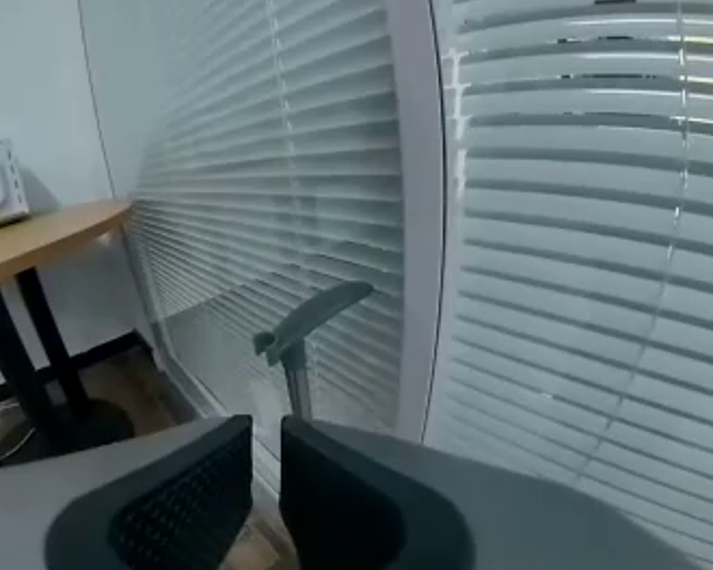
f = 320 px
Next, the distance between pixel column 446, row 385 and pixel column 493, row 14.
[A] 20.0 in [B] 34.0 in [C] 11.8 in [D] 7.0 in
C
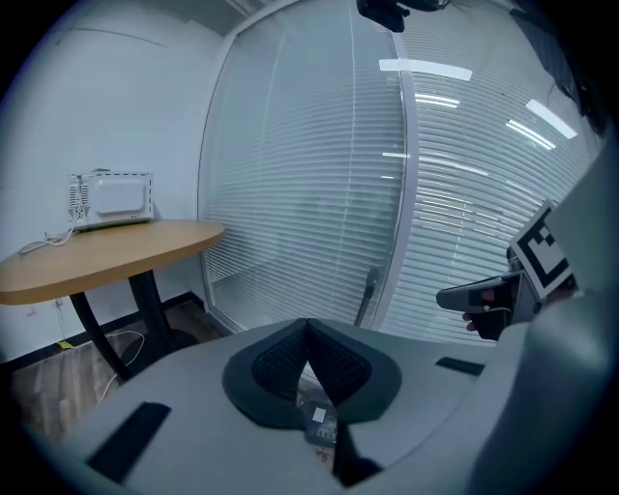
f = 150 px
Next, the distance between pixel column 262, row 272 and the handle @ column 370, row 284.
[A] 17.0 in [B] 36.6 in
A
